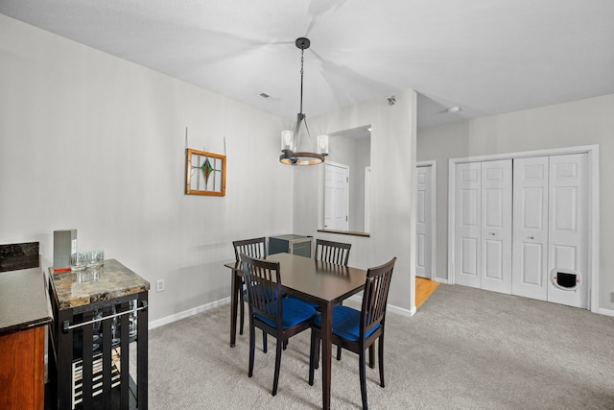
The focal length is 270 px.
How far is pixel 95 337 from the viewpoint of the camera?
144 centimetres

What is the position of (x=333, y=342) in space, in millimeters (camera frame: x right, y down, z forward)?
(179, 933, 1819)

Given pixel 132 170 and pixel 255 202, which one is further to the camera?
pixel 255 202

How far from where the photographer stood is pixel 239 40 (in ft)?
7.41

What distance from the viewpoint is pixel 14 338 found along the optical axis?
95cm

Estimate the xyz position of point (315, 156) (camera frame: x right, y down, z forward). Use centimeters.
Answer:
(7, -41, 224)

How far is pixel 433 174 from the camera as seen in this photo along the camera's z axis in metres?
4.51

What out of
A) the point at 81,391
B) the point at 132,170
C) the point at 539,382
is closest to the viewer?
the point at 81,391

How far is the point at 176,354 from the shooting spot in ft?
7.52

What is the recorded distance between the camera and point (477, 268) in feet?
13.7

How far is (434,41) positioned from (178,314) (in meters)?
3.66

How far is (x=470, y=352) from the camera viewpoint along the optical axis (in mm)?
2391

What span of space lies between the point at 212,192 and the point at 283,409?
235 cm

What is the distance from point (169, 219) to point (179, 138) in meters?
0.90

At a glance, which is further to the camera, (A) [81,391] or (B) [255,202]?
(B) [255,202]

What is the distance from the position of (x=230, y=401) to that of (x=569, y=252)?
4.38 meters

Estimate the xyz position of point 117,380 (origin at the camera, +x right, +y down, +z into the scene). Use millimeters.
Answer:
(-1084, 1004, 1530)

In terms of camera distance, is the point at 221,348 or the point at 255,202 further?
the point at 255,202

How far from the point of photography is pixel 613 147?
321 centimetres

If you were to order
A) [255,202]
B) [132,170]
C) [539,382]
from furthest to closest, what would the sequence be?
1. [255,202]
2. [132,170]
3. [539,382]

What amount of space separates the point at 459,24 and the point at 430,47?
316 mm

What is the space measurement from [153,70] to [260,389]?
3105mm

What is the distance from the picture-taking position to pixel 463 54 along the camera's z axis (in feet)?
7.94
